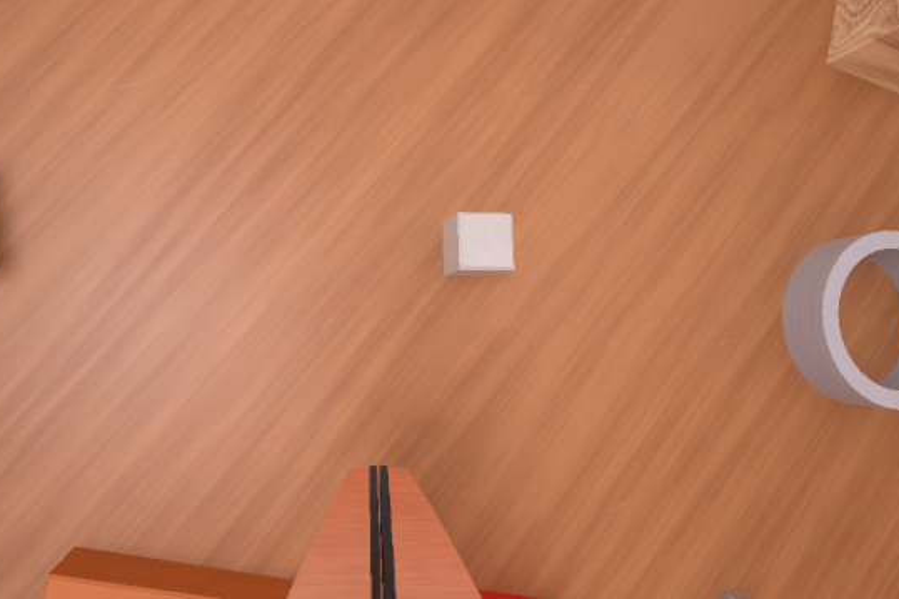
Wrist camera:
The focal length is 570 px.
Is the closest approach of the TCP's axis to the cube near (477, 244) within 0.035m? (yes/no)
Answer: No.
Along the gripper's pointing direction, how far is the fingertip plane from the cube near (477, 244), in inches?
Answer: 5.4in.
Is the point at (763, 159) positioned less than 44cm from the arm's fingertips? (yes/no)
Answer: Yes.
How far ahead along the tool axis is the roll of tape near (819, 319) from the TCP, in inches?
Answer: 6.0in.
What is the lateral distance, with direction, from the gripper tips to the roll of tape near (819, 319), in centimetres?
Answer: Right by 23.3cm.
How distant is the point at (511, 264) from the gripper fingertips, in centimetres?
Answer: 15.0cm.
